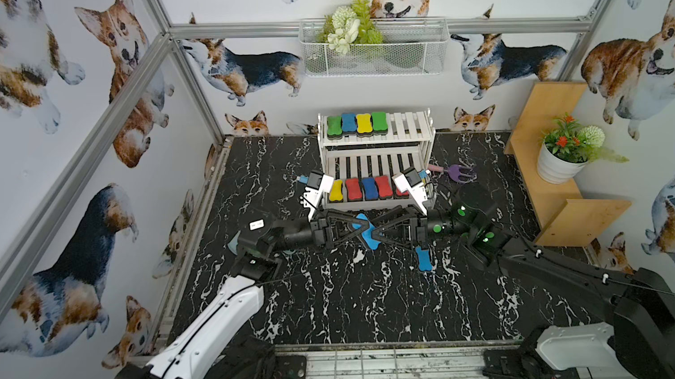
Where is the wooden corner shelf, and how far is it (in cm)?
(564, 218), 83.1 cm
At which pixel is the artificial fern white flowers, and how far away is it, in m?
(347, 27), 0.804 m
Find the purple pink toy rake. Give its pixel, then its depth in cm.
(457, 171), 113.1 cm
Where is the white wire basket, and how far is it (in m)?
(405, 40), 0.955 m
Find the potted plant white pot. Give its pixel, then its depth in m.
(567, 146), 0.902 m
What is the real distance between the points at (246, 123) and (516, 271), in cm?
101.7
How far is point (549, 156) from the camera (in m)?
0.931
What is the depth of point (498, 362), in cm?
75.8
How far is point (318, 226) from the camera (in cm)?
59.7
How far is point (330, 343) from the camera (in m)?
0.797
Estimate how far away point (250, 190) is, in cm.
108.6
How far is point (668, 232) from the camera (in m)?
0.750
